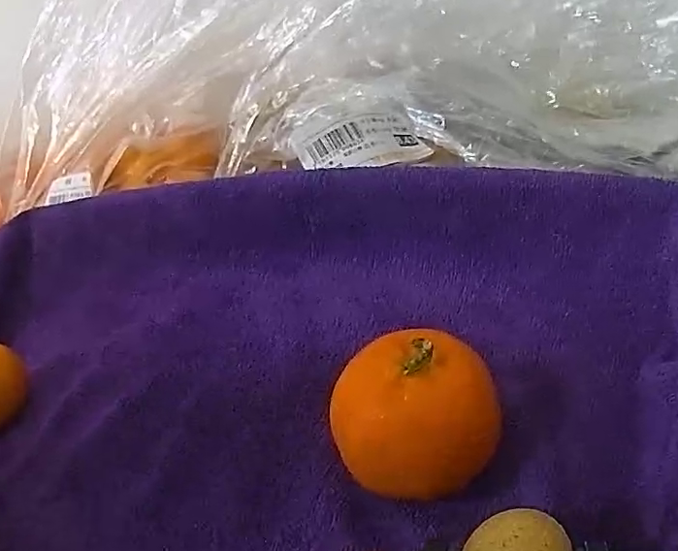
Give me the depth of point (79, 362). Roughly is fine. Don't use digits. Twenty-four centimetres
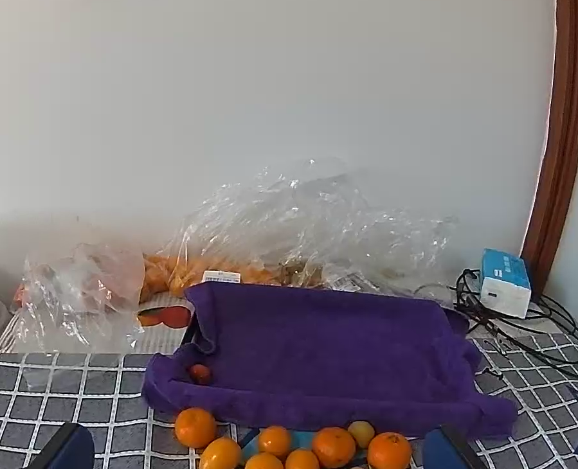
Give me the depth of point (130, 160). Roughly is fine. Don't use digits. Fifty-eight centimetres
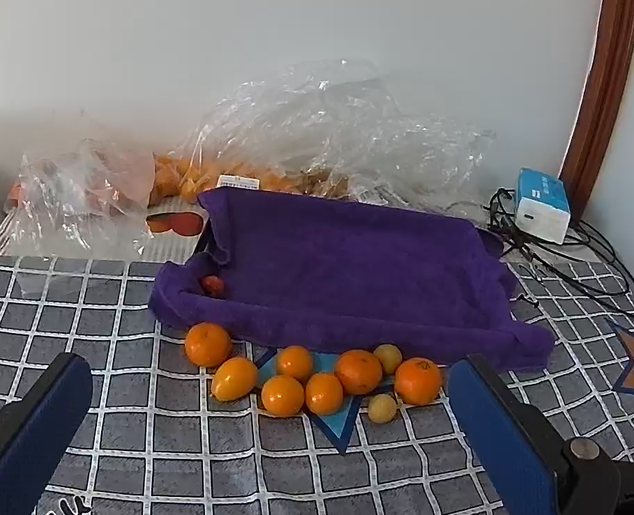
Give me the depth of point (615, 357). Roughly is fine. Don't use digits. Forty-one centimetres
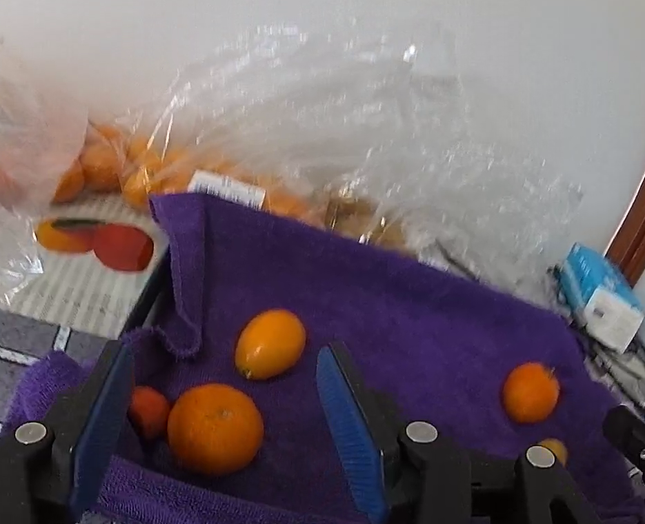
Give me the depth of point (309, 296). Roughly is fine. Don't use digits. Twenty-eight centimetres
